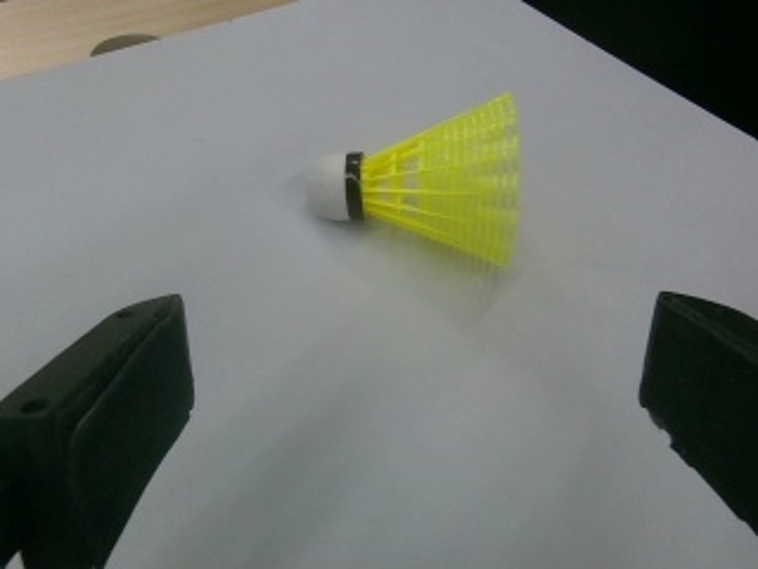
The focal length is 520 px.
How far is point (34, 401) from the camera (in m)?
0.062
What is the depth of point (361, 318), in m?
0.190
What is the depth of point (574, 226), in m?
0.239
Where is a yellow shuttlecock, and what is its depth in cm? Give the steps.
Location: (437, 183)
Opposite edges: (309, 178), (517, 178)
Span in the image = 517 - 309 = 208 px
Real span ≈ 7.8 cm
Depth = focal length × real span / span in the image = 520 × 7.8 / 208 = 19.5 cm
